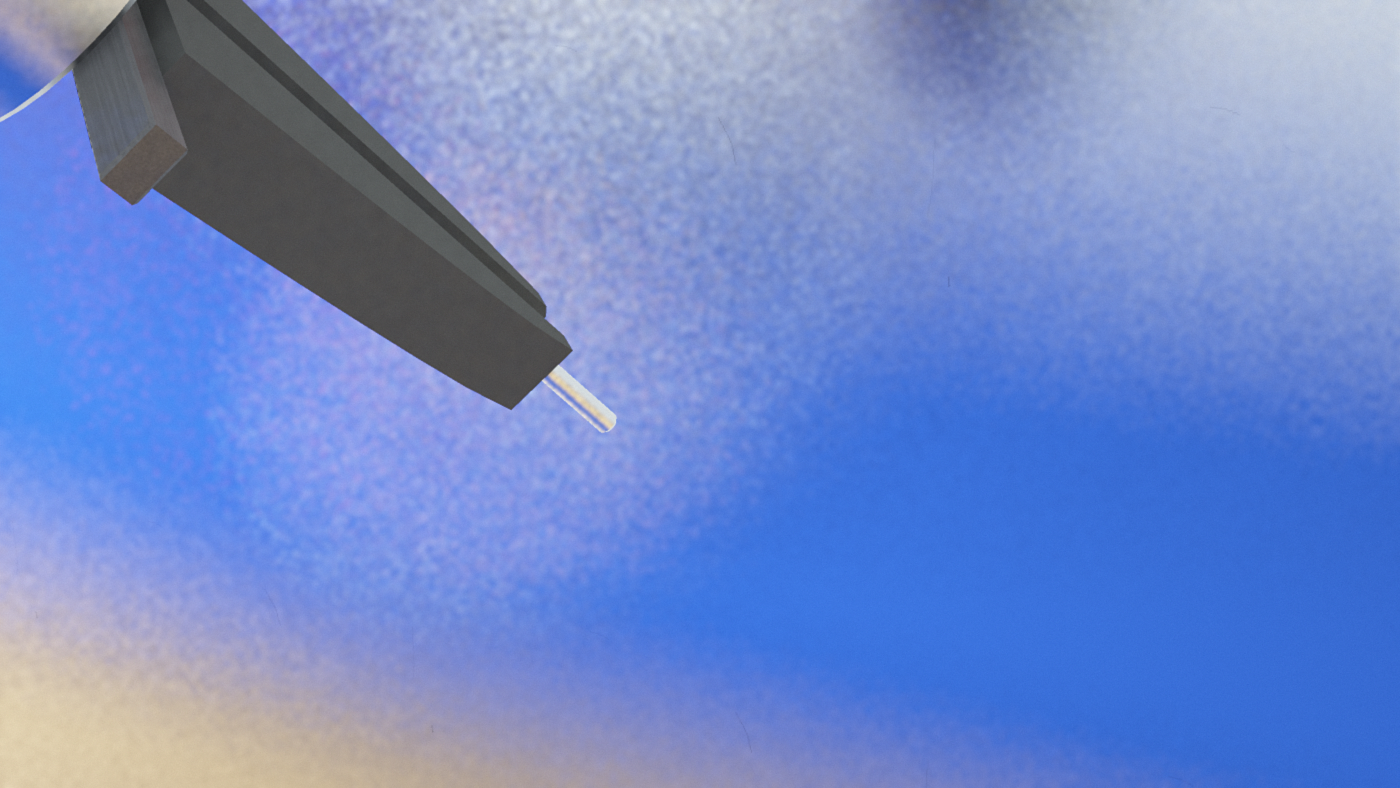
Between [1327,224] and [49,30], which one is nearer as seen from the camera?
[49,30]

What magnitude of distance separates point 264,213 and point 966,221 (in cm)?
18.9

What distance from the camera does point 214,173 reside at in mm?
282

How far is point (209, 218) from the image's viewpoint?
28.6cm

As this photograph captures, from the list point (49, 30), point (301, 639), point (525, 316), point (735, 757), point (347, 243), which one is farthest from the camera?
point (301, 639)

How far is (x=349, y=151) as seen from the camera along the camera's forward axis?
12.33 inches

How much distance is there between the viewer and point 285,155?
0.285 m

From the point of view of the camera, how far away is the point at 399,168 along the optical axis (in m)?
0.340

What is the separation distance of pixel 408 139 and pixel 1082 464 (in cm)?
18.3

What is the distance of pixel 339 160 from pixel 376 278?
0.019m

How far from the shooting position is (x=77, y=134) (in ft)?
1.839

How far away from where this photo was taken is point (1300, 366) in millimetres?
411

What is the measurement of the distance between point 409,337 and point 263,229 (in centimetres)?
3.5

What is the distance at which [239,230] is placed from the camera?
29.0 centimetres

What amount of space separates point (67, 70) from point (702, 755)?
0.299 meters

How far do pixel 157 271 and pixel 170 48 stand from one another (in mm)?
302

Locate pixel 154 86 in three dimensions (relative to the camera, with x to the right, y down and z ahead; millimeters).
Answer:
(-69, -39, 260)

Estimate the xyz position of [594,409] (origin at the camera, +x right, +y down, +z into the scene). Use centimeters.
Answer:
(-1.8, 0.3, 35.9)

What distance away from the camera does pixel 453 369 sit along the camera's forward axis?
328 millimetres

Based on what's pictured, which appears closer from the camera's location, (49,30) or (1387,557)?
(49,30)

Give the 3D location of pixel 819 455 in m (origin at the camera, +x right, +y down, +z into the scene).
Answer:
(0.028, 0.014, 0.476)

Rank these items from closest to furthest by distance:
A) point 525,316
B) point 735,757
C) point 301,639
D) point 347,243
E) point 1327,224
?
1. point 347,243
2. point 525,316
3. point 1327,224
4. point 735,757
5. point 301,639
